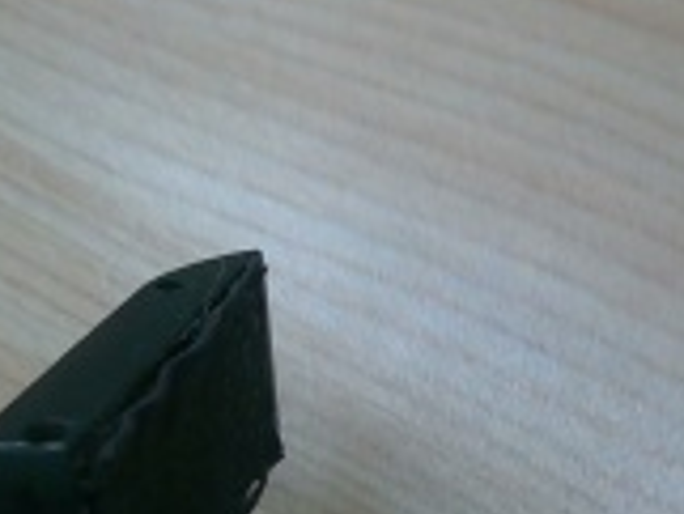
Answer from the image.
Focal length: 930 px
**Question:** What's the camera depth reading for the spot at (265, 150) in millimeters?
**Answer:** Approx. 140 mm.

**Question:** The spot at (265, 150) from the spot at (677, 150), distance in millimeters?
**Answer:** Approx. 59 mm.

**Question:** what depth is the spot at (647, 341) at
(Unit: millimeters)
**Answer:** Approx. 112 mm.

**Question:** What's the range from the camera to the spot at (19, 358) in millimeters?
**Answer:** Approx. 136 mm.

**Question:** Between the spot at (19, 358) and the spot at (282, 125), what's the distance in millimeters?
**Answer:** Approx. 47 mm.

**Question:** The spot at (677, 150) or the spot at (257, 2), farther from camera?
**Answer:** The spot at (257, 2).

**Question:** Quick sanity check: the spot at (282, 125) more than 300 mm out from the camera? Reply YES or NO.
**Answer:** NO.

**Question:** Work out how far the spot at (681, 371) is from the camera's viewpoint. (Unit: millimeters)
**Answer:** Approx. 109 mm.

